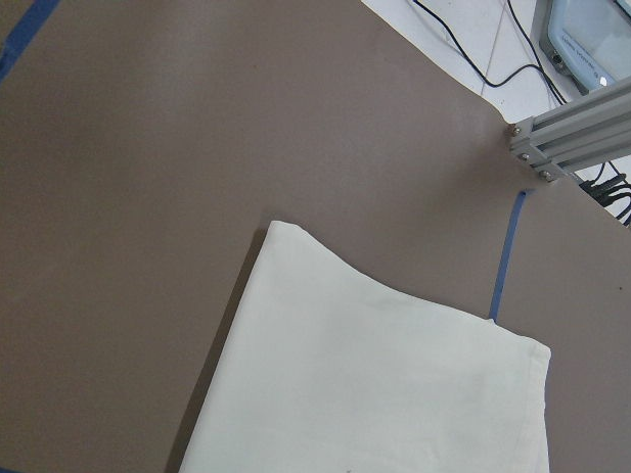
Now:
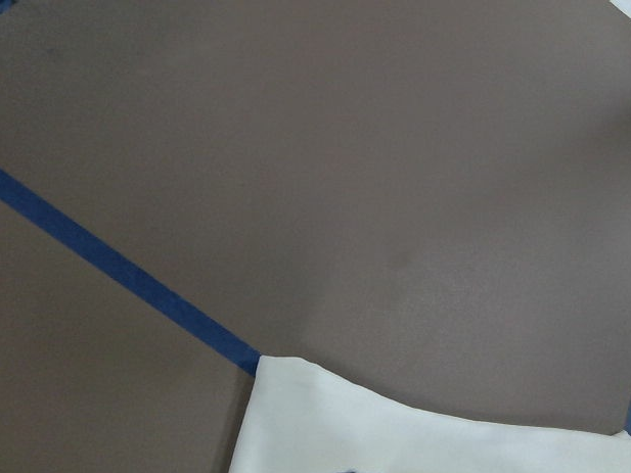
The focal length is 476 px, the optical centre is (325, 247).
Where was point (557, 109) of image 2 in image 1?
[400, 198]
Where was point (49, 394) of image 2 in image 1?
out of view
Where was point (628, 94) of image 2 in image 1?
[460, 160]
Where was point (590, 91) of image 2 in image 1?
[428, 169]
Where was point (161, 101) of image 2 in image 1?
[38, 319]
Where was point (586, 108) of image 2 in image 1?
[424, 188]
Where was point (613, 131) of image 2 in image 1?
[447, 202]
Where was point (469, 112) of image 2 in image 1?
[324, 228]
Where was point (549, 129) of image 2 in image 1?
[393, 220]
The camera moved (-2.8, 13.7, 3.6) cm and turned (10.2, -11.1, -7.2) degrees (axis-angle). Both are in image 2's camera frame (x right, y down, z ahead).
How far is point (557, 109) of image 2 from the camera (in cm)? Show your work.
In image 1: (400, 198)
Lens distortion: small
With the camera's turn undone = (400, 198) rotated by (-10.2, 11.1, 7.2) degrees = (499, 299)
Parallax in y = 299 − 109 = 190 px
Pixels from centre = 299 − 247 = 52 px
Depth = (focal length × move down − pixels from centre × move ahead) / parallax = (476 × 13.7 − 52 × 3.6) / 190 = (6521.2 − 187.2) / 190 = 6334 / 190 = 33.3 cm
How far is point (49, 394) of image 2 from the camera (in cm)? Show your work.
In image 1: out of view, so can't triangulate
Depth ≈ 17.9 cm
